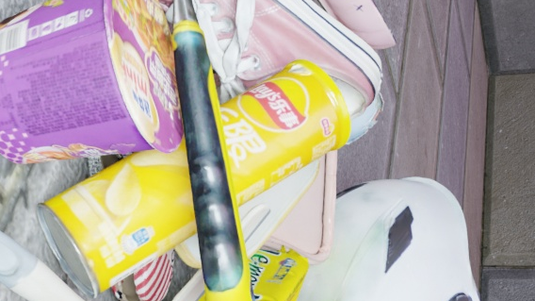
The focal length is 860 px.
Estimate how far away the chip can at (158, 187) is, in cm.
58.1
